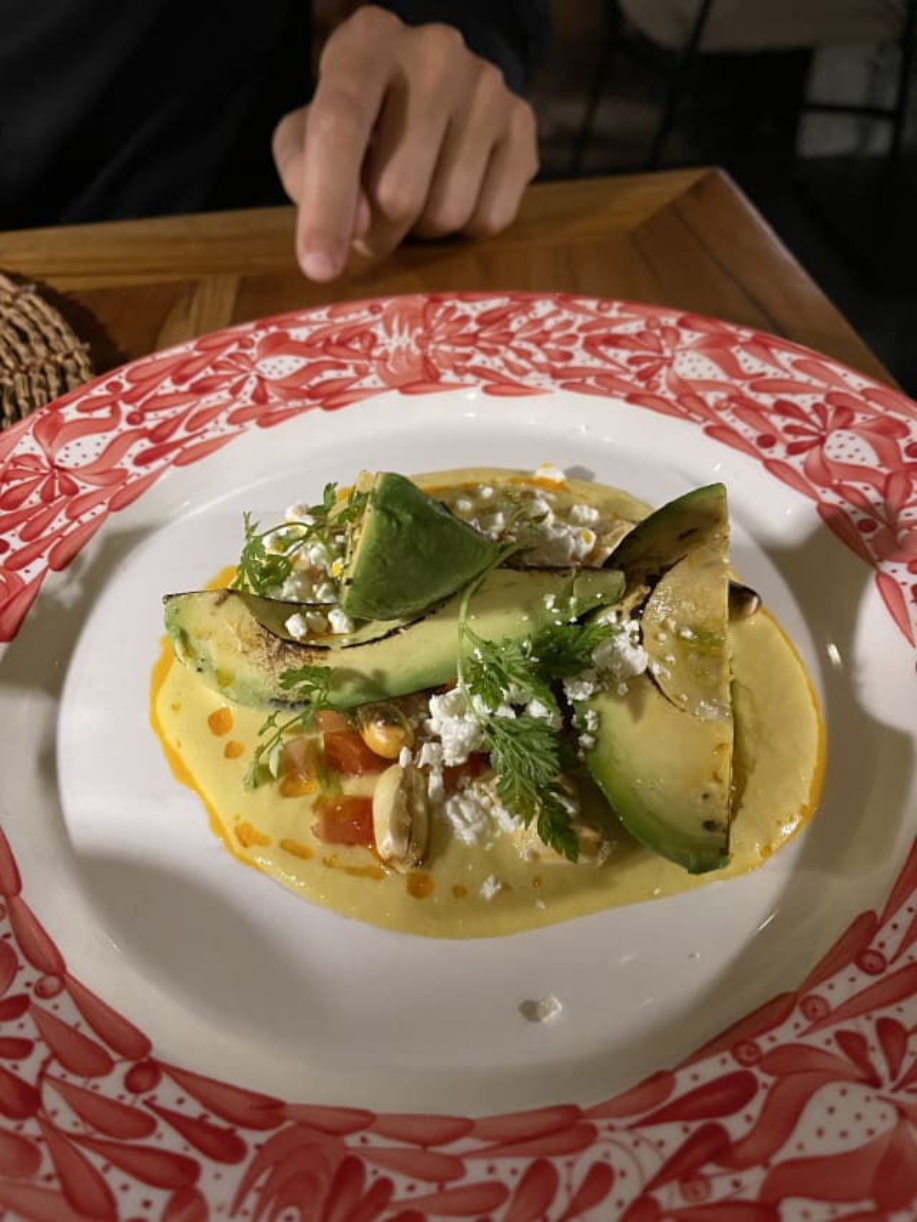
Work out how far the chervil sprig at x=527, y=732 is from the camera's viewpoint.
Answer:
26.6 cm
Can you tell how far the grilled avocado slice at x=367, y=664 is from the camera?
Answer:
28.3 cm
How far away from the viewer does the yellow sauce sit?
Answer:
27.0 cm
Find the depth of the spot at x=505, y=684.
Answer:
26.9 cm
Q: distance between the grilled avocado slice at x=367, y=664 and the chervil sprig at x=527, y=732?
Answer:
3.8 cm
